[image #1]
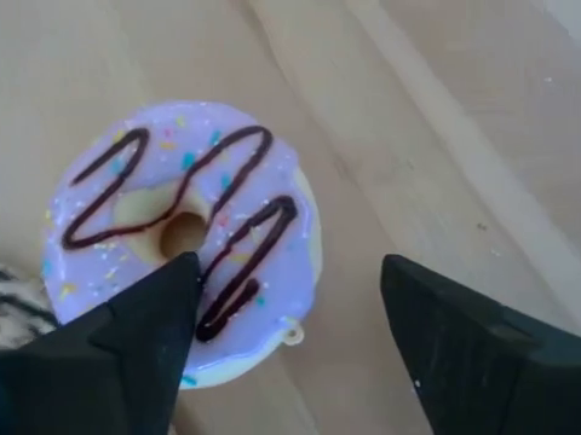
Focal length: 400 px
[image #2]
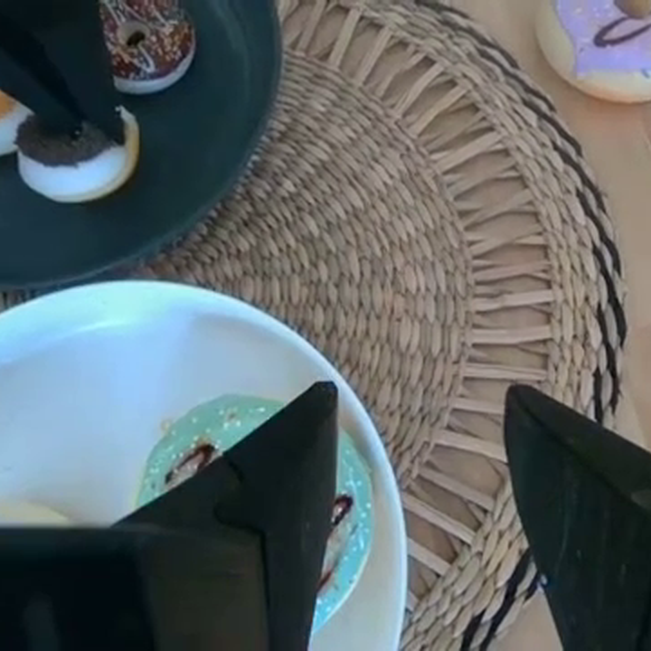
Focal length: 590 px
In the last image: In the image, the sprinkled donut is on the right.
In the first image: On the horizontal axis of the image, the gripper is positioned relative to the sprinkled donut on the right.
